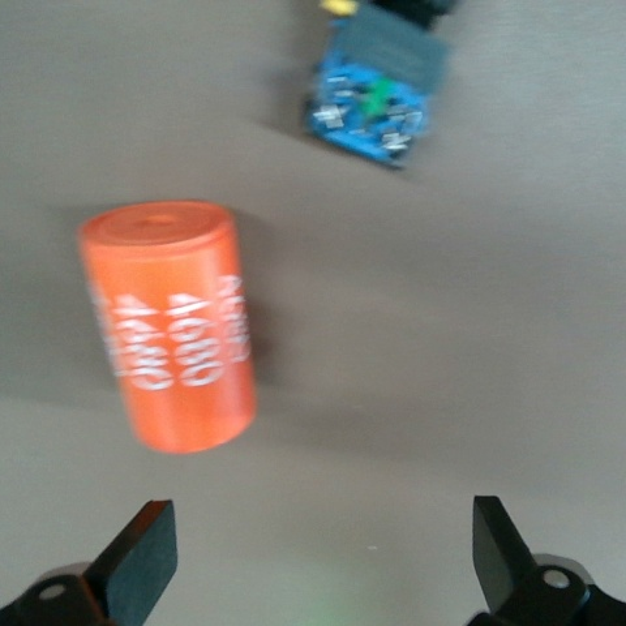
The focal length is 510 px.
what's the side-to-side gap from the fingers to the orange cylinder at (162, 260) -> 4.9 centimeters to the left, approximately.
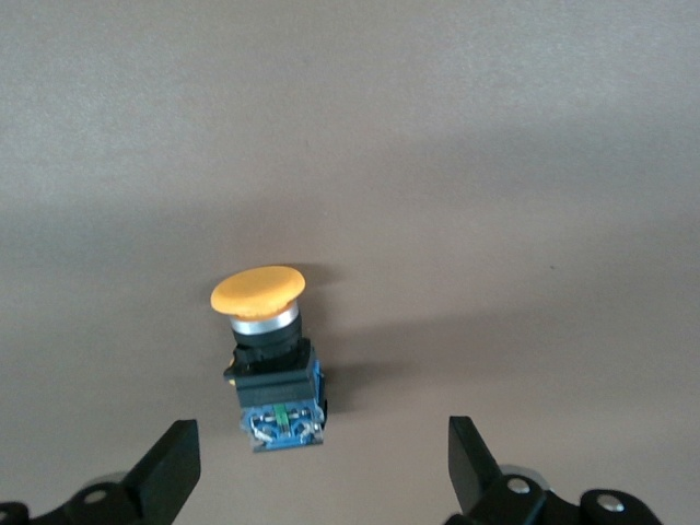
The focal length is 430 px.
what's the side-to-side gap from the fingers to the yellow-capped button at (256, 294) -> 2.8 centimeters to the left, approximately.
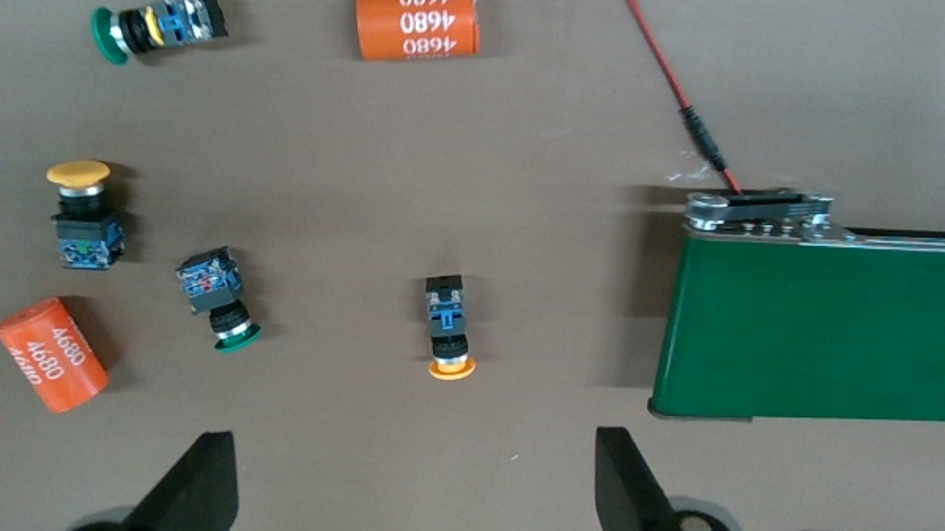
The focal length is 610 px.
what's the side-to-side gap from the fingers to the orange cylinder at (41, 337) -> 31.1 centimeters to the left, approximately.
